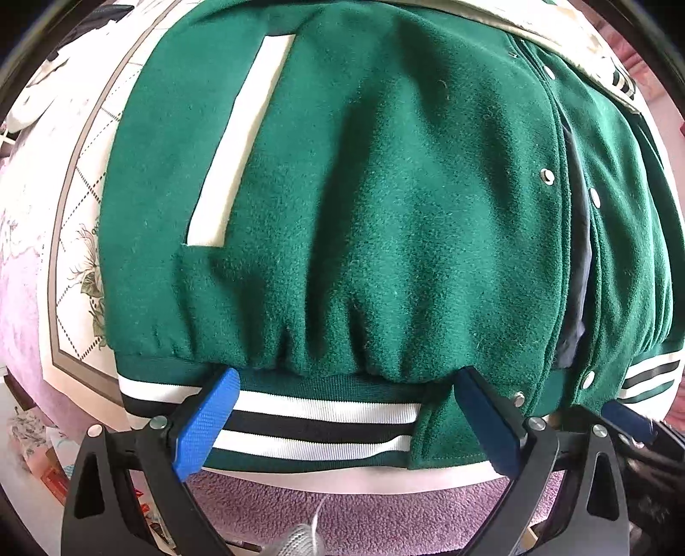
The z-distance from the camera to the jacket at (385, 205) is 3.8 inches.
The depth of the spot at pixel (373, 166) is 3.8 inches.
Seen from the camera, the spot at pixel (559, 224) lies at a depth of 3.6 inches.
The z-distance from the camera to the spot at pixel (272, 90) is 4.4 inches.
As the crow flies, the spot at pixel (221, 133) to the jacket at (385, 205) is 3.7 inches.
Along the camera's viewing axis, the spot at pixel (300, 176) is 4.0 inches out.
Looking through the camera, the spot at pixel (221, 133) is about 4.2 inches away.
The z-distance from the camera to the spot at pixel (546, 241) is 3.7 inches.
